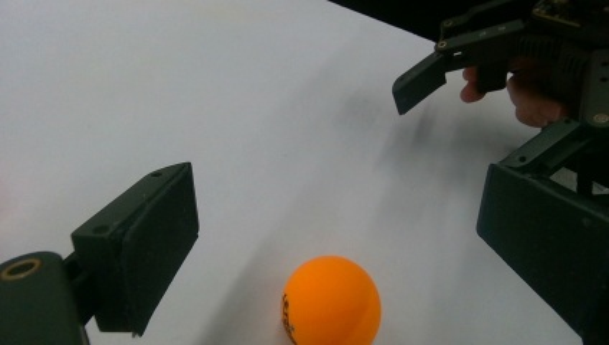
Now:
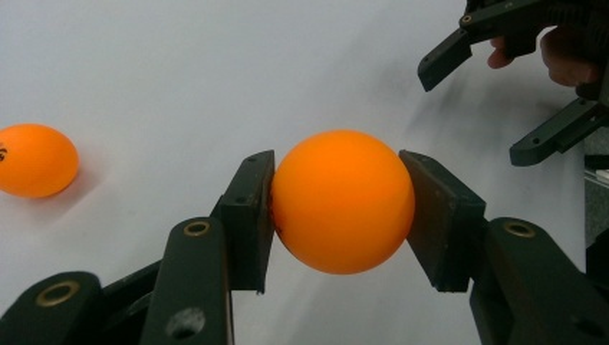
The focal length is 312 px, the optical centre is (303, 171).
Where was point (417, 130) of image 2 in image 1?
[388, 164]
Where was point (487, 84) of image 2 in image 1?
[457, 119]
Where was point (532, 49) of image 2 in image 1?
[503, 85]
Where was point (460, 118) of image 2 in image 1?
[431, 153]
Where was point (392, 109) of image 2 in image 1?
[361, 141]
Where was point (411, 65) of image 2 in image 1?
[378, 95]
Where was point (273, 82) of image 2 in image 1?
[225, 104]
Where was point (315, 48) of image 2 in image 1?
[275, 70]
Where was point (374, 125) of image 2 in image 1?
[341, 158]
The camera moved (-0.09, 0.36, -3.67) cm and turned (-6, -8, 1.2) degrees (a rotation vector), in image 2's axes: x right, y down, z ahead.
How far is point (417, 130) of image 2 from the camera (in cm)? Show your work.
Match in image 1: (388, 164)
Lens distortion: small
With the camera's turn undone = (388, 164) rotated by (6, 8, -1.2) degrees = (437, 128)
Disparity in x = 437 - 417 = 20 px
Pixels from centre = 437 - 303 = 134 px
Depth = (focal length × move right - pixels from centre × move ahead) / disparity = (312 × (-0.09) - 134 × (-3.67)) / 20 = (-28.08 - (-491.78)) / 20 = 463.7 / 20 = 23.2 cm
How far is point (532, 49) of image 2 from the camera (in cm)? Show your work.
Match in image 1: (503, 85)
Lens distortion: small
With the camera's turn undone = (503, 85) rotated by (6, 8, -1.2) degrees = (578, 31)
Disparity in x = 578 - 532 = 46 px
Pixels from centre = 578 - 303 = 275 px
Depth = (focal length × move right - pixels from centre × move ahead) / disparity = (312 × (-0.09) - 275 × (-3.67)) / 46 = (-28.08 - (-1009.25)) / 46 = 981.17 / 46 = 21.3 cm
